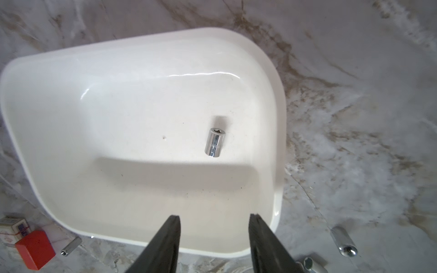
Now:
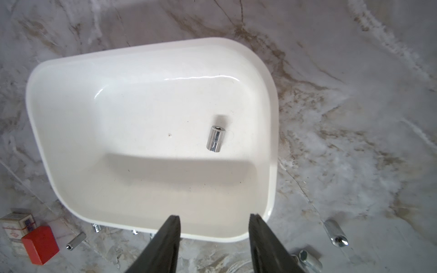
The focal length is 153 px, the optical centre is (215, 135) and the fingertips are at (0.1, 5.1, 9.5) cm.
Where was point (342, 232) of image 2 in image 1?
[351, 241]
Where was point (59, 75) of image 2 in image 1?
[36, 73]
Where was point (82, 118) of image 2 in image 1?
[67, 120]
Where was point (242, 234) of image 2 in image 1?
[244, 249]
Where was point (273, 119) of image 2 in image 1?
[279, 119]
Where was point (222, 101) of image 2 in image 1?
[221, 100]
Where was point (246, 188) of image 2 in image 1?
[248, 194]
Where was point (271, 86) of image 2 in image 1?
[276, 83]
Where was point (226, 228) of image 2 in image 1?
[227, 242]
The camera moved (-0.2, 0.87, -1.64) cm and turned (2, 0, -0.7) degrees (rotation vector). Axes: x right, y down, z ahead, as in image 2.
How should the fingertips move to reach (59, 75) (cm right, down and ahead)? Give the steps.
Match in image 1: (36, 73)
Lens distortion: small
Without the rotation = (36, 73) rotated by (-2, 0, 0.7) degrees = (39, 77)
Shift in x = 39 - 59 = -20 px
Pixels from centre = 39 - 215 = -176 px
Depth = (focal length × move right - pixels from centre × move ahead) / shift = (153 × (-0.2) - (-176) × (-1.64)) / (-20) = (-30.6 - 288.64) / (-20) = -319.24 / (-20) = 16.0 cm
Right of the camera ≈ -16.4 cm
Down from the camera ≈ -5.9 cm
Offset = (right, down, depth) - fingertips = (-16.4, -5.9, 16.0) - (0.1, 5.1, 9.5) = (-16.5, -11.0, 6.5) cm
Between the fingers? no
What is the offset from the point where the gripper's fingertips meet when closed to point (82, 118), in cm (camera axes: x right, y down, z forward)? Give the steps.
Match in image 1: (67, 120)
Lens distortion: small
Without the rotation = (67, 120) rotated by (-2, 0, 0.7) degrees = (68, 124)
Shift in x = 68 - 82 = -14 px
Pixels from centre = 68 - 215 = -147 px
Depth = (focal length × move right - pixels from centre × move ahead) / shift = (153 × (-0.2) - (-147) × (-1.64)) / (-14) = (-30.6 - 241.08) / (-14) = -271.68 / (-14) = 19.4 cm
Right of the camera ≈ -16.9 cm
Down from the camera ≈ -2.0 cm
Offset = (right, down, depth) - fingertips = (-16.9, -2.0, 19.4) - (0.1, 5.1, 9.5) = (-17.0, -7.1, 9.9) cm
Between the fingers? no
